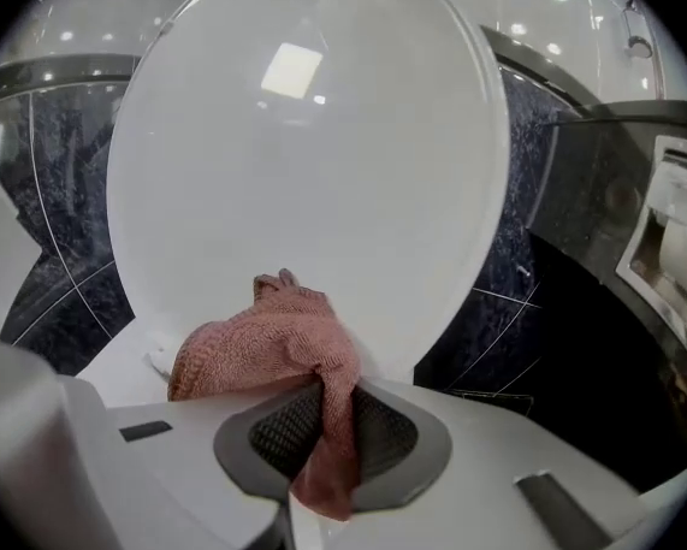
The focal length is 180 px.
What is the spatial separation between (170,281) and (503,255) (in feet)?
1.723

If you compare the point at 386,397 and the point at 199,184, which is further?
the point at 199,184

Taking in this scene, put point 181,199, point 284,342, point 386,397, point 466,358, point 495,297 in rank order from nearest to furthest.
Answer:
point 386,397, point 284,342, point 181,199, point 495,297, point 466,358

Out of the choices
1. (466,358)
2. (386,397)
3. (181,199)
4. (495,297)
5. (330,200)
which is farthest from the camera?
(466,358)

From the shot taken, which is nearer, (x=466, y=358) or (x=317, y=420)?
(x=317, y=420)

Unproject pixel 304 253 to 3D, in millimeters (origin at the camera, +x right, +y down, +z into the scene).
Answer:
(-29, -17, 137)

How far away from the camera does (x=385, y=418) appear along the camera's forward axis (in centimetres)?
6.7

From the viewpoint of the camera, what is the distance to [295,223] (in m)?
0.126

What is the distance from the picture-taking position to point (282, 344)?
9.6cm

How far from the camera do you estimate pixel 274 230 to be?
0.131 meters

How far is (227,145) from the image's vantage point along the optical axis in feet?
0.343

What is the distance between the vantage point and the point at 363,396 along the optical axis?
82 mm

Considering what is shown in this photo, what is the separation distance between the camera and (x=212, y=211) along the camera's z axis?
135 millimetres

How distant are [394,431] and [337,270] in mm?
110

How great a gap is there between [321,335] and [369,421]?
0.053 meters

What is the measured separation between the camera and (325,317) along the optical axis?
0.347 feet

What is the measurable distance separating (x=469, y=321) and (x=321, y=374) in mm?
415

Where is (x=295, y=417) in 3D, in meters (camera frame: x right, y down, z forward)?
(-0.022, 0.065, 0.069)

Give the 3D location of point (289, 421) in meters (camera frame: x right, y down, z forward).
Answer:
(-0.024, 0.065, 0.065)

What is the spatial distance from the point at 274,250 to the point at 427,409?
141 mm

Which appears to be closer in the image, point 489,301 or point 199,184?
point 199,184

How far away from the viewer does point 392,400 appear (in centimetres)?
7.0

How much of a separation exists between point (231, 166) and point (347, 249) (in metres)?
0.109
